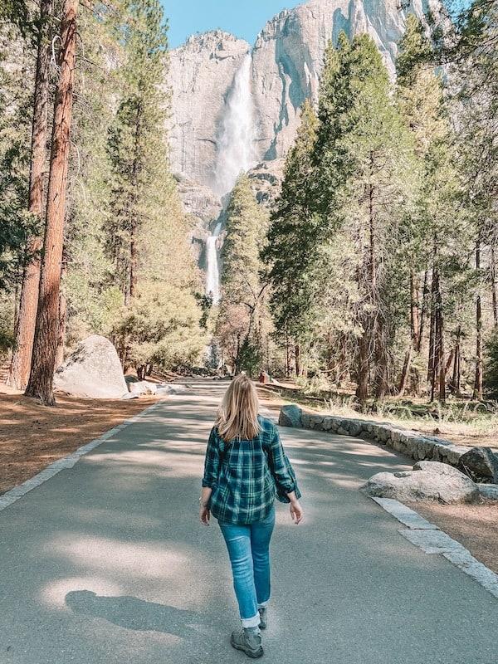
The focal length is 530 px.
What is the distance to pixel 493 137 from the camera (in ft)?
35.5

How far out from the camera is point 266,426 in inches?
118

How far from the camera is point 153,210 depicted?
28703 millimetres

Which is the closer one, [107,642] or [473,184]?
[107,642]

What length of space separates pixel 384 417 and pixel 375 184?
7845 mm

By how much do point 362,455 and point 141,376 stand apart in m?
20.8

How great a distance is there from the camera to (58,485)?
591cm

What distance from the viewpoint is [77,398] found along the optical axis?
16.9 meters

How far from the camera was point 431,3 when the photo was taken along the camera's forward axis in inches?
421

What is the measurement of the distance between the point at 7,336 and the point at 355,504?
1864cm

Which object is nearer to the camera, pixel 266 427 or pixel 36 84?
pixel 266 427

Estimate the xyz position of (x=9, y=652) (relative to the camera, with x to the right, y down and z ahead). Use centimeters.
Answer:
(-115, 154, 253)

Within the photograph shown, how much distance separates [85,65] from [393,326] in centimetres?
1324

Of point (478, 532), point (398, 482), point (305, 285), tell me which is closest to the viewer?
point (478, 532)

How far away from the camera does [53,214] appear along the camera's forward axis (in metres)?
13.5

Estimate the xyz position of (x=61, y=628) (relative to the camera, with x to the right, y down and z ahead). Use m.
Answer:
(-0.98, 1.56, 2.77)

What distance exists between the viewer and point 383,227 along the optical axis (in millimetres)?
17781

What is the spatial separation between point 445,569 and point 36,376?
11379mm

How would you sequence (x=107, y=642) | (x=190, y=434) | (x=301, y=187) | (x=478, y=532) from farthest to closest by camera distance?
(x=301, y=187)
(x=190, y=434)
(x=478, y=532)
(x=107, y=642)

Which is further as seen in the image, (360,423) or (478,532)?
(360,423)

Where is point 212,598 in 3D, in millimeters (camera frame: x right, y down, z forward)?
(-227, 1634, 3230)

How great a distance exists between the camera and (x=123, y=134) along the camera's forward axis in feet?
88.6

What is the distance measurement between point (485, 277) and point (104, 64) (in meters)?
12.7
